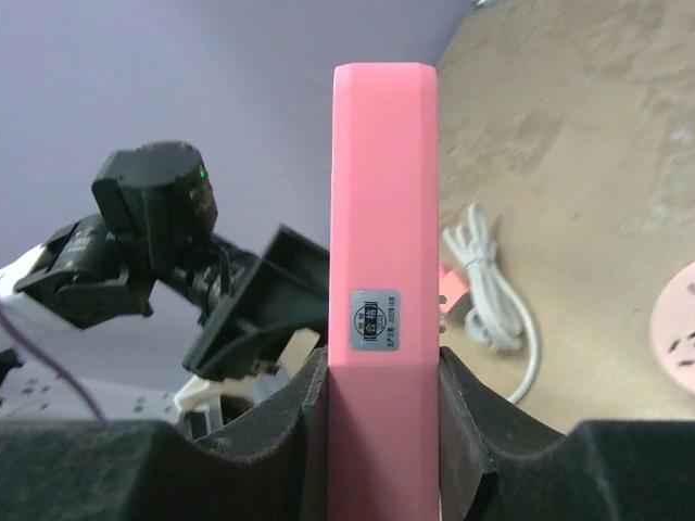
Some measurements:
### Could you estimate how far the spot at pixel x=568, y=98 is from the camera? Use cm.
51.2

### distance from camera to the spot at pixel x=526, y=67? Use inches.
23.9

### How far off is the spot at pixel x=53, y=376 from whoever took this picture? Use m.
0.519

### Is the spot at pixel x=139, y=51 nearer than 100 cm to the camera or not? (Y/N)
Y.

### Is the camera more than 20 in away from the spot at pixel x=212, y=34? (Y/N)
Y.

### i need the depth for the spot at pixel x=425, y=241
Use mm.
122

